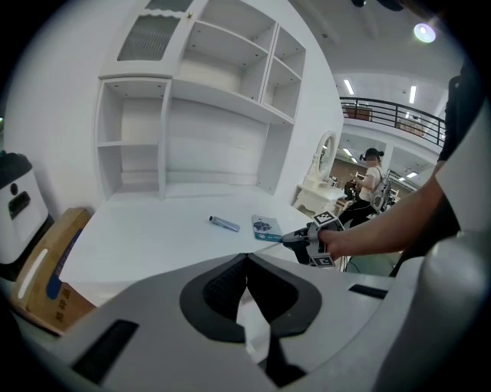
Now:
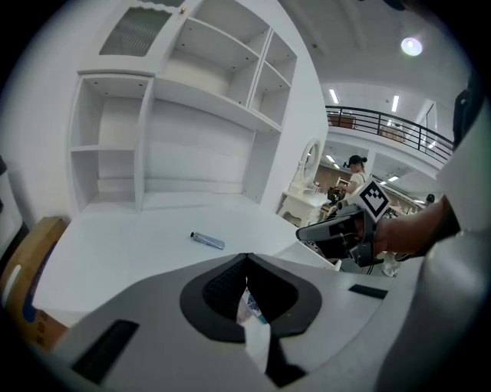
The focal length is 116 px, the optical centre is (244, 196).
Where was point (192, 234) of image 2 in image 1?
[211, 218]
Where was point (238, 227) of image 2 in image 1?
[252, 215]
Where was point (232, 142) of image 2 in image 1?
[247, 135]
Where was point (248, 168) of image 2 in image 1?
[262, 160]
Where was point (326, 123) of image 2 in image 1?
[341, 115]
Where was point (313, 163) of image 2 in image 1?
[329, 156]
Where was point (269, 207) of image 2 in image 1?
[284, 199]
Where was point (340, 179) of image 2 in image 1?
[357, 174]
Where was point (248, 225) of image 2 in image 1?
[262, 213]
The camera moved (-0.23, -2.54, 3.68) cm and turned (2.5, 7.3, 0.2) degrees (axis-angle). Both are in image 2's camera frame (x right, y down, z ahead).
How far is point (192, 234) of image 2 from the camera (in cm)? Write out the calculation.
In image 1: (211, 218)
Lens distortion: small
With the camera's turn undone = (211, 218) rotated by (-2.5, -7.3, -0.2) degrees = (194, 225)
Parallax in y = 225 − 234 = -9 px, too small to triangulate
Depth ≈ 34.7 cm
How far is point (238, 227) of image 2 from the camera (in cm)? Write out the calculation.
In image 1: (252, 215)
Lens distortion: small
With the camera's turn undone = (252, 215) rotated by (-2.5, -7.3, -0.2) degrees = (237, 220)
Parallax in y = 220 − 227 = -7 px, too small to triangulate
Depth ≈ 48.2 cm
